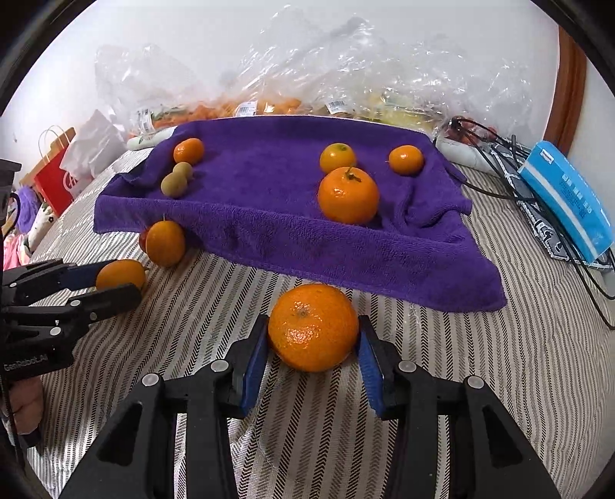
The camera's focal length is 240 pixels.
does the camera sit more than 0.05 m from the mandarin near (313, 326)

Yes.

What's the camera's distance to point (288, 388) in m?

0.105 m.

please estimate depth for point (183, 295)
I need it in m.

0.141 m.

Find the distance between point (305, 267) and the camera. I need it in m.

0.144 m.

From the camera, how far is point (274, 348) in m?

0.101 m.

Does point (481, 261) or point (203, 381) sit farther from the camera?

Point (481, 261).

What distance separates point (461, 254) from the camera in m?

0.108 m.

